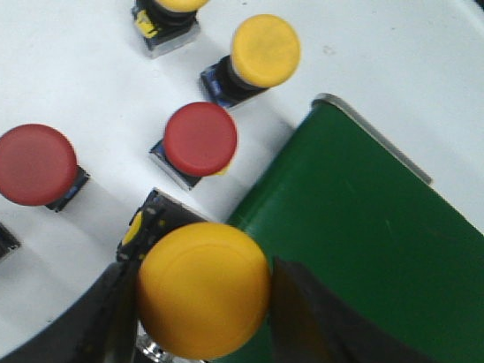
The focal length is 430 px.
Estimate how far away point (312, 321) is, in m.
0.091
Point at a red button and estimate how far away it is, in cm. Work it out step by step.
Position in the image: (34, 165)
Endpoints: (33, 124), (33, 205)
Span in the image = 205 - 124 = 81 px
Actual span ≈ 3.7 cm
Distance = focal length × actual span / span in the image = 430 × 3.7 / 81 = 19.6 cm
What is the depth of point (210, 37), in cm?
29.7
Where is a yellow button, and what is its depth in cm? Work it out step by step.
Position in the image: (265, 50)
Endpoints: (231, 51), (299, 51)
Span in the image = 299 - 231 = 68 px
Actual span ≈ 3.7 cm
Distance = focal length × actual span / span in the image = 430 × 3.7 / 68 = 23.4 cm
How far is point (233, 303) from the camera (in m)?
0.119
